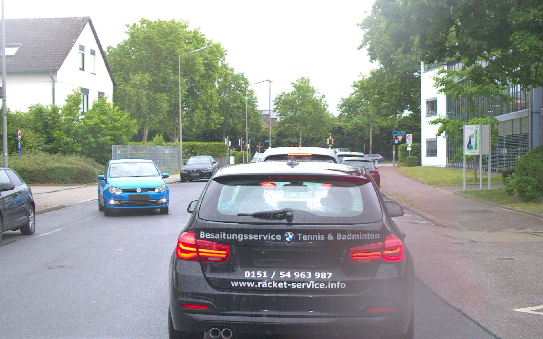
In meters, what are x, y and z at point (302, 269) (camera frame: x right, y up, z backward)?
(0.21, -0.67, -6.31)

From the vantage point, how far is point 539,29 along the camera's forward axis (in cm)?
2593

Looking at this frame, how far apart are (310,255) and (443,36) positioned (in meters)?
25.2

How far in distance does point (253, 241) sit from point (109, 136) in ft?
154

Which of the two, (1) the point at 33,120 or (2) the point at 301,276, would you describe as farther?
(1) the point at 33,120

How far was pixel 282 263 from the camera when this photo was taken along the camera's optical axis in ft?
20.7

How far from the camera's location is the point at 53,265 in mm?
13738

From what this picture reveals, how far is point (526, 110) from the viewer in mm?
45761

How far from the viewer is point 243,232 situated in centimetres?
627

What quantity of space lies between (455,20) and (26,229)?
16446 mm

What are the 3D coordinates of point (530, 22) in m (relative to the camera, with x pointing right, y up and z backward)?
(6.50, 3.57, -24.19)

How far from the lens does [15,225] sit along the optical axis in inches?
700

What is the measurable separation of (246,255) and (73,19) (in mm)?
58713

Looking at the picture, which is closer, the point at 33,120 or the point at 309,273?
the point at 309,273

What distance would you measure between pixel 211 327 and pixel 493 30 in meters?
21.1

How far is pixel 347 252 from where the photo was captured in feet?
20.1

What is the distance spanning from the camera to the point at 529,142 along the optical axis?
43724mm

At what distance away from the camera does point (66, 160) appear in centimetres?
4536

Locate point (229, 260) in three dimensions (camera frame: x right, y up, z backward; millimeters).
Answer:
(-260, -612, -6286)

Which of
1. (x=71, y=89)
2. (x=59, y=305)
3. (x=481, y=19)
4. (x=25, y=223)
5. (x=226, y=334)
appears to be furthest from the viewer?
(x=71, y=89)

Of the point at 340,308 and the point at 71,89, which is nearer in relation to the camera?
the point at 340,308

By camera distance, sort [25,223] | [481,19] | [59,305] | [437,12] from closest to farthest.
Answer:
1. [59,305]
2. [25,223]
3. [437,12]
4. [481,19]

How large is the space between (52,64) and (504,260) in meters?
46.0
